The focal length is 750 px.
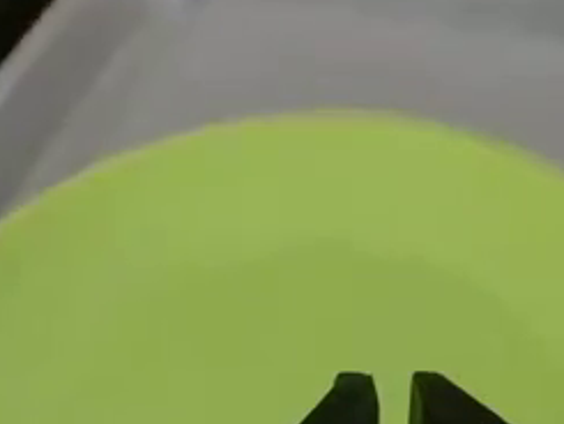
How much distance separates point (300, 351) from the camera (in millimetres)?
206

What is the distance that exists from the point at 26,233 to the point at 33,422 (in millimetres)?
57

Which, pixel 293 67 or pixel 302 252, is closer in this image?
pixel 302 252

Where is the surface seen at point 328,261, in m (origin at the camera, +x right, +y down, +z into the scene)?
(0.014, 0.015, 0.224)

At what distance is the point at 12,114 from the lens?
26.7 cm

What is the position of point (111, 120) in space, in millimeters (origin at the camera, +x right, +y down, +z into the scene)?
(-62, -33, 283)

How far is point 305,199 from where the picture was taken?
0.760 ft

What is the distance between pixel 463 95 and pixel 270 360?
12.8cm

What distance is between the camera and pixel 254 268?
0.223m

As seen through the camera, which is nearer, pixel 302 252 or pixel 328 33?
pixel 302 252

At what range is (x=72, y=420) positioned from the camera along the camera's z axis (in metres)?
0.193

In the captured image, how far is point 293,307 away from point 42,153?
11.5cm

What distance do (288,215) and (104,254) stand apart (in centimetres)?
5.6

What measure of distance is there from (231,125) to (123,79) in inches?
2.97

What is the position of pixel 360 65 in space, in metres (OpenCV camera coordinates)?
(0.030, -0.055, 0.289)

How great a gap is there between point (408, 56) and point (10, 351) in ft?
0.585

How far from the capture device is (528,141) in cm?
25.5

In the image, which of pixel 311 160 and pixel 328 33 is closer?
pixel 311 160

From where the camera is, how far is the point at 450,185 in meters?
0.227

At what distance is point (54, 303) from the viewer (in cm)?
21.1

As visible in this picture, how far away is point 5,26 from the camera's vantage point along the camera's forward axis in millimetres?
310
